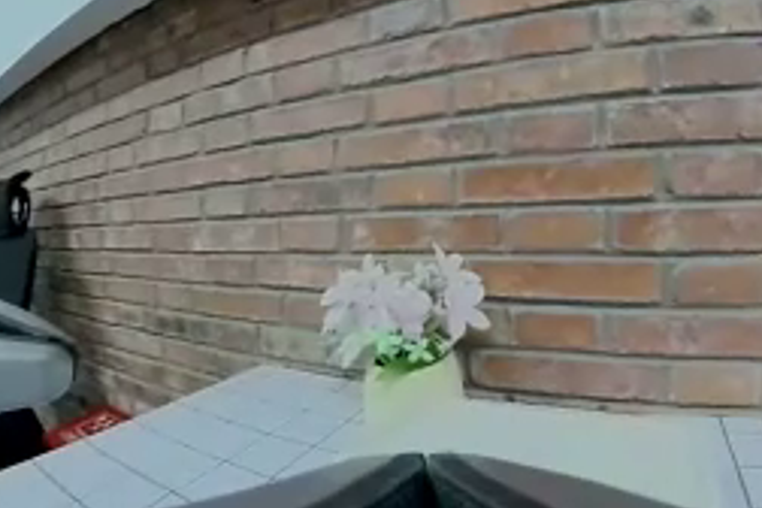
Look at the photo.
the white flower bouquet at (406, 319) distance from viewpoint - 48.8 cm
